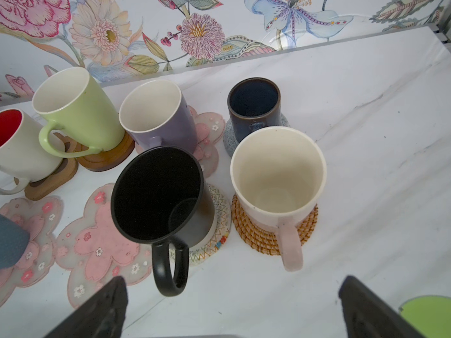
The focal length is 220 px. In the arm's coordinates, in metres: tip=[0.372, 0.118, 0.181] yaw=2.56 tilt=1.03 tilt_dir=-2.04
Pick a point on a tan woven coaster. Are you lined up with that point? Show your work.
Tan woven coaster: pixel (257, 238)
Spot straight below the gripper: (256, 299)
Error right in the image ≈ 0.005 m
Error up in the image ≈ 0.061 m
Image right, in the arm's axes = (cos(yaw), sin(yaw)) = (cos(2.56), sin(2.56)) = (-0.836, 0.549)
Image up, in the arm's axes = (-sin(yaw), cos(yaw)) = (-0.549, -0.836)
Move = error right * image right + error up * image up = 0.005 * (-0.836, 0.549) + 0.061 * (-0.549, -0.836) = (-0.038, -0.048) m
New position = tip + move = (0.372, 0.118) + (-0.038, -0.048) = (0.334, 0.070) m
Length of the move = sqrt((-0.038)^2 + (-0.048)^2) = 0.061 m
Lined up (within 0.02 m)? 0.061 >= 0.02, so no
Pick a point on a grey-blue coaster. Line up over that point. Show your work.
Grey-blue coaster: pixel (227, 138)
Spot straight below the gripper: (256, 299)
Error right in the image ≈ -0.032 m
Error up in the image ≈ 0.205 m
Image right, in the arm's axes = (cos(yaw), sin(yaw)) = (cos(2.56), sin(2.56)) = (-0.836, 0.549)
Image up, in the arm's axes = (-sin(yaw), cos(yaw)) = (-0.549, -0.836)
Move = error right * image right + error up * image up = -0.032 * (-0.836, 0.549) + 0.205 * (-0.549, -0.836) = (-0.086, -0.189) m
New position = tip + move = (0.372, 0.118) + (-0.086, -0.189) = (0.286, -0.071) m
Length of the move = sqrt((-0.086)^2 + (-0.189)^2) = 0.208 m
Lined up already (within 0.02 m)? 0.208 >= 0.02, so no
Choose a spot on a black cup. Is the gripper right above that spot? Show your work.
Black cup: pixel (163, 211)
Spot straight below the gripper: (256, 299)
Error right in the image ≈ -0.110 m
Error up in the image ≈ 0.091 m
Image right, in the arm's axes = (cos(yaw), sin(yaw)) = (cos(2.56), sin(2.56)) = (-0.836, 0.549)
Image up, in the arm's axes = (-sin(yaw), cos(yaw)) = (-0.549, -0.836)
Move = error right * image right + error up * image up = -0.110 * (-0.836, 0.549) + 0.091 * (-0.549, -0.836) = (0.042, -0.136) m
New position = tip + move = (0.372, 0.118) + (0.042, -0.136) = (0.414, -0.018) m
Length of the move = sqrt(0.042^2 + (-0.136)^2) = 0.142 m
Lined up (within 0.02 m)? 0.142 >= 0.02, so no
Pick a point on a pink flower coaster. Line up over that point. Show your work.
Pink flower coaster: pixel (96, 253)
Spot straight below the gripper: (256, 299)
Error right in the image ≈ -0.212 m
Error up in the image ≈ 0.053 m
Image right, in the arm's axes = (cos(yaw), sin(yaw)) = (cos(2.56), sin(2.56)) = (-0.836, 0.549)
Image up, in the arm's axes = (-sin(yaw), cos(yaw)) = (-0.549, -0.836)
Move = error right * image right + error up * image up = -0.212 * (-0.836, 0.549) + 0.053 * (-0.549, -0.836) = (0.148, -0.161) m
New position = tip + move = (0.372, 0.118) + (0.148, -0.161) = (0.520, -0.043) m
Length of the move = sqrt(0.148^2 + (-0.161)^2) = 0.219 m
Lined up already (within 0.02 m)? 0.219 >= 0.02, so no
